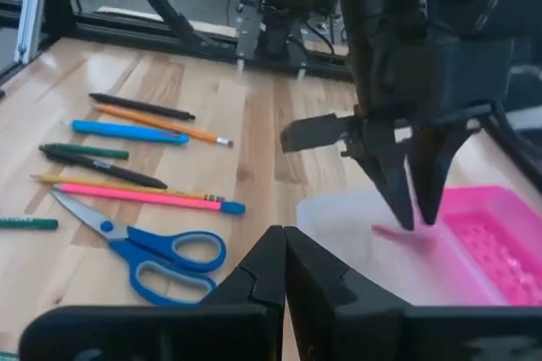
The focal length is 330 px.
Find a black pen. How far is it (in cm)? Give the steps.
Location: (60, 155)
Opposite edges: (39, 149), (165, 188)
Apparent span = sqrt((165 - 39)^2 + (188 - 149)^2) = 132 px
Real span ≈ 14.2 cm
Distance = focal length * real span / apparent span = 330 * 14.2 / 132 = 35.5 cm
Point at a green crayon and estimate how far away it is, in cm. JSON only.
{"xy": [100, 151], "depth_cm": 35.4}
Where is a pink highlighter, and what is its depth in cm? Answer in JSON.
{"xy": [234, 209], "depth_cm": 32.2}
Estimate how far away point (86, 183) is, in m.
0.319
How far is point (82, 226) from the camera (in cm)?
28.9
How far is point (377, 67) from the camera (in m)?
0.227
